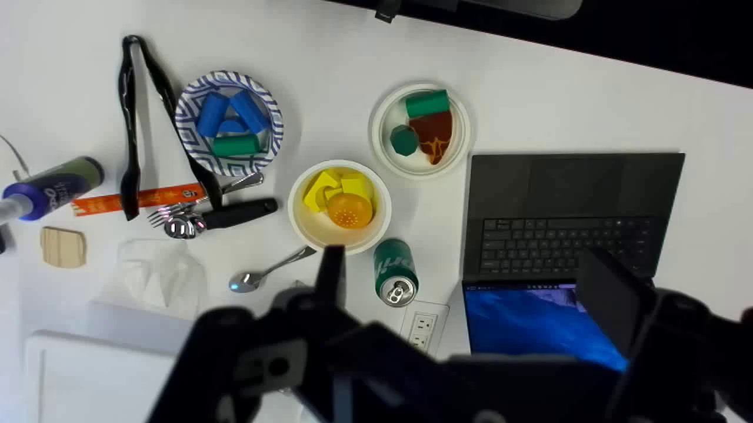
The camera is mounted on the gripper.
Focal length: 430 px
Distance of the spoon at <247, 282> relative to the patterned bowl at <190, 120> in inches? Answer in a sentence.
=> My estimate is 11.0 in.
Test: the can at <395, 272> width greater than 1.2 in? Yes or no?
=> Yes
In three-dimensional space, how far apart are the laptop at <546, 247> and the can at <395, 272> in inches? Tell me briefly.
=> 11.4 in
